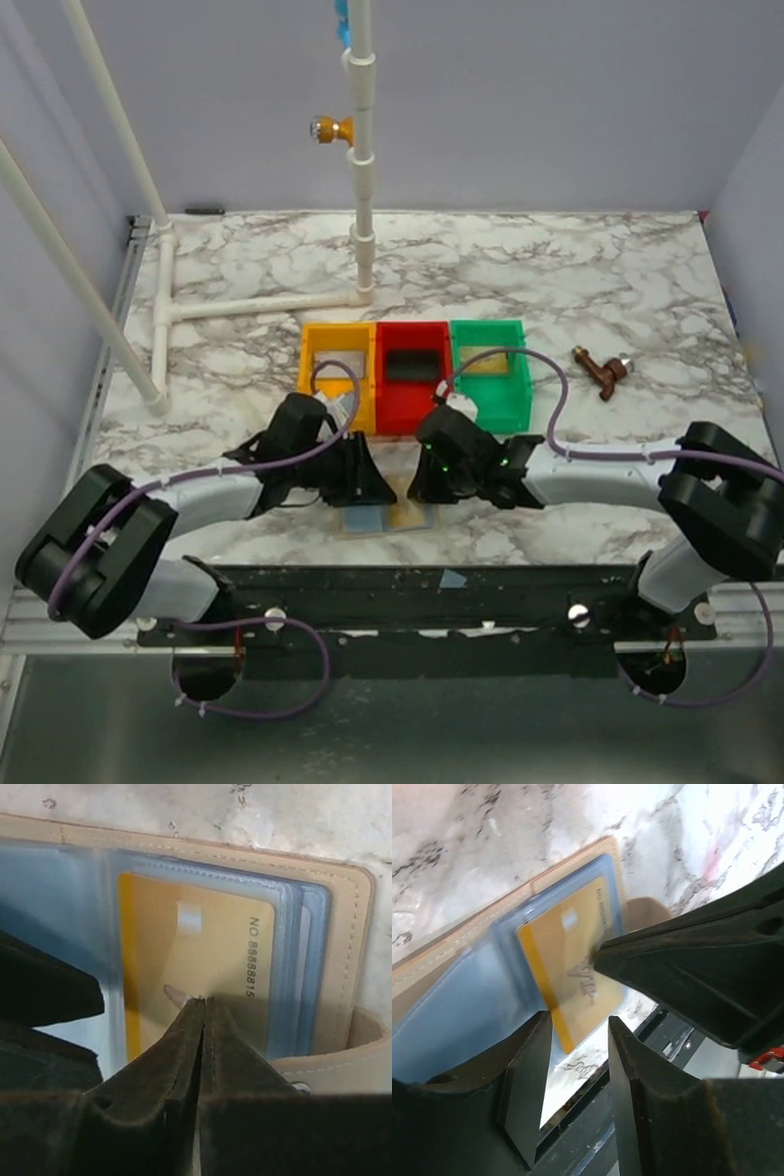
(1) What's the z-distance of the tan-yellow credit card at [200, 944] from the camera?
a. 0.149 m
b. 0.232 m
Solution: a.
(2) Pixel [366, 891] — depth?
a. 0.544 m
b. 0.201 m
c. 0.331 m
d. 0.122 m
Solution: d.
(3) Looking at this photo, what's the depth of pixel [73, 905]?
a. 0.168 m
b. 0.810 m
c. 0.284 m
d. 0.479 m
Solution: a.
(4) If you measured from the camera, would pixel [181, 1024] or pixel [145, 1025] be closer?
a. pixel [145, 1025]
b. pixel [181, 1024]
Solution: b.
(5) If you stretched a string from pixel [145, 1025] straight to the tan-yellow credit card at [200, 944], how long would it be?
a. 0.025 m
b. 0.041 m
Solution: b.
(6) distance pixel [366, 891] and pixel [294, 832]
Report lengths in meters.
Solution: 0.025 m
